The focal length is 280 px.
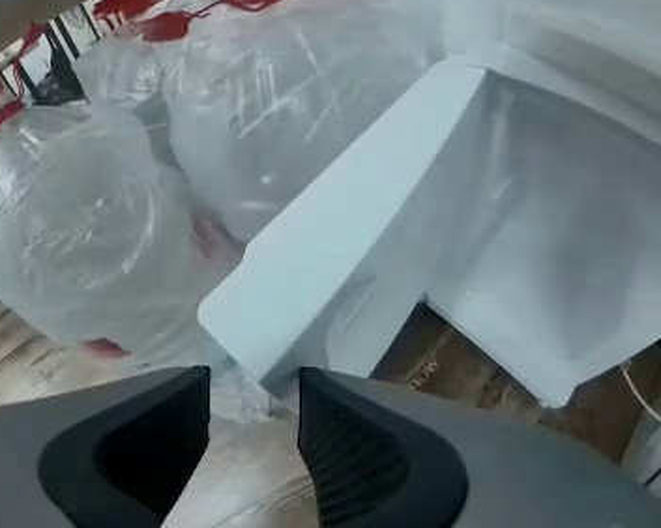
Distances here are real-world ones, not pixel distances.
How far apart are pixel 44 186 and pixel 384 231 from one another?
9.59 inches

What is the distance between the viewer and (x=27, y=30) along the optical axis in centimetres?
9.5

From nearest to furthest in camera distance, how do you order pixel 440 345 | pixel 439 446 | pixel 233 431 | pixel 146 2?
pixel 439 446, pixel 146 2, pixel 233 431, pixel 440 345

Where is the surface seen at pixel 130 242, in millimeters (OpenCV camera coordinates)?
(-165, -16, 195)

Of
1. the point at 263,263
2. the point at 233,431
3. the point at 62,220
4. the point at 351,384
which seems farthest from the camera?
the point at 233,431

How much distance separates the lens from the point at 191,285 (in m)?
0.30

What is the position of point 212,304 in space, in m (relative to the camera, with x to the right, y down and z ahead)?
(-0.044, 0.016, 0.100)

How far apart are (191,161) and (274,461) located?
41.7 cm

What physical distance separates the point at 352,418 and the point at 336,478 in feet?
0.10

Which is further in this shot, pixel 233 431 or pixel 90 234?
pixel 233 431

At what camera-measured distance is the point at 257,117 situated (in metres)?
0.18

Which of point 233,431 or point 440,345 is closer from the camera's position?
point 233,431

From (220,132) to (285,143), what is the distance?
0.05 metres

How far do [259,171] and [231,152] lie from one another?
0.03 metres

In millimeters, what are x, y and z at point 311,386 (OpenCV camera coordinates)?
(-5, 40, 90)

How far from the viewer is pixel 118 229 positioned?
186 millimetres

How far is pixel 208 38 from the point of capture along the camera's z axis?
5.93 inches

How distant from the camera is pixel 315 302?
105mm

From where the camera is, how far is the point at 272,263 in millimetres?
108

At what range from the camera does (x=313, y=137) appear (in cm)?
19.6

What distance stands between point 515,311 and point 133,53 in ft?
1.98

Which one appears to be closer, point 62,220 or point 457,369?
point 62,220

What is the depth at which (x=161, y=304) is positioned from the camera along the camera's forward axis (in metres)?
0.26
